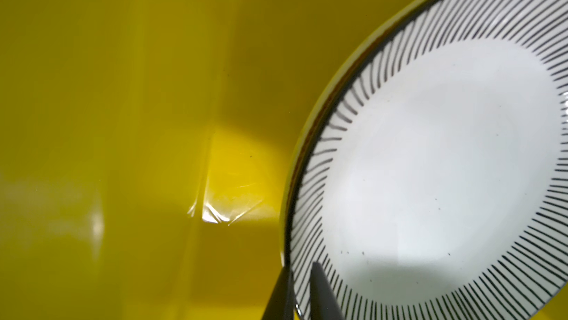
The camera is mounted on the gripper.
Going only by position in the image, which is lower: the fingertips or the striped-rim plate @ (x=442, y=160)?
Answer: the fingertips
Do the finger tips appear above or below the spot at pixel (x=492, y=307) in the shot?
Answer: above
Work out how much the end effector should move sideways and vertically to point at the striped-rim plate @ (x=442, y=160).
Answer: right 80 mm and up 20 mm
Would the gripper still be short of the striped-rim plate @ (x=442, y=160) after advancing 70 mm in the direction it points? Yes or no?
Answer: no
